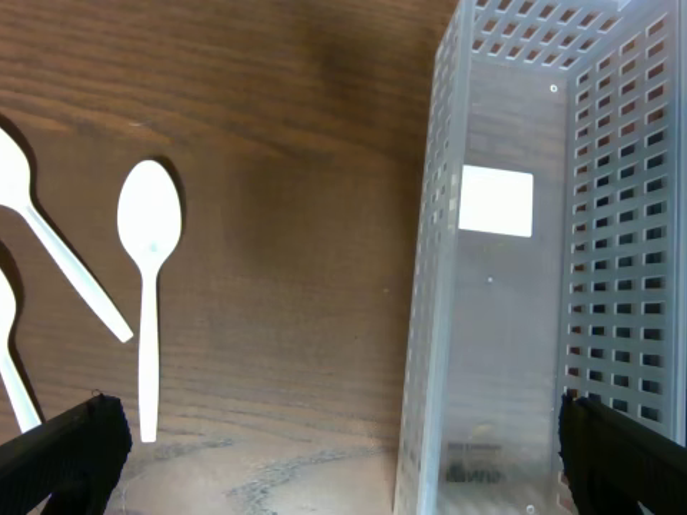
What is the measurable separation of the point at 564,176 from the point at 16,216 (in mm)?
363

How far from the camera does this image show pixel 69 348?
276mm

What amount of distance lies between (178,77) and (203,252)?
11.7cm

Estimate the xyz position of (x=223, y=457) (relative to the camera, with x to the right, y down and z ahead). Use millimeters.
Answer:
(-73, 122, 281)

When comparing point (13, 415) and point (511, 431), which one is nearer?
point (13, 415)

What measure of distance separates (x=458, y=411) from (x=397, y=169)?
0.166 meters

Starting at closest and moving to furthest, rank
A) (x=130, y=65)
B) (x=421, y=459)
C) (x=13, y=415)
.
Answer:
1. (x=421, y=459)
2. (x=13, y=415)
3. (x=130, y=65)

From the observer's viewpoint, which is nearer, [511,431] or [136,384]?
[136,384]

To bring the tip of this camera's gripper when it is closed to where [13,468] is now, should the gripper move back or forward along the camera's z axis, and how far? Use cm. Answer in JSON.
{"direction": "back", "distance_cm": 3.1}

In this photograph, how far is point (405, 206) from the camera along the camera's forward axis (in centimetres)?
31.6

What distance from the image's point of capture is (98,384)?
27.6cm

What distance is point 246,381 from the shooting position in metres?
0.288

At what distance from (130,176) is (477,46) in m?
0.250

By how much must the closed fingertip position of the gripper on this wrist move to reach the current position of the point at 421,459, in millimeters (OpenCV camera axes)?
(38, 60, 120)

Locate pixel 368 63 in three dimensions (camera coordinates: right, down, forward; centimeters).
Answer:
(1.7, -13.5, 32.4)

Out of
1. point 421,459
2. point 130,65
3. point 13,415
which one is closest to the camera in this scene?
point 421,459

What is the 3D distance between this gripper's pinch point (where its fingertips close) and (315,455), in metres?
0.214

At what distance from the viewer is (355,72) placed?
12.65 inches

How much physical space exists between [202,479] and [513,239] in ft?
0.832

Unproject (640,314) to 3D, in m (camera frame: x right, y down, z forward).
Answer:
(0.163, 0.031, 0.255)

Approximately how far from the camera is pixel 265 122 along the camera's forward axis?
30.8 cm

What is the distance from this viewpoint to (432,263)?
0.260 m

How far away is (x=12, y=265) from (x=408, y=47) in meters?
0.295

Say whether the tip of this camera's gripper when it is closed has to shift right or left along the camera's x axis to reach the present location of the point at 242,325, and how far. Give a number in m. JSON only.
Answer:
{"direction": "left", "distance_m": 0.061}

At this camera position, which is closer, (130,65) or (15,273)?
(15,273)

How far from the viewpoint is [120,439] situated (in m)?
0.095

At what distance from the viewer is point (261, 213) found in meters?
0.301
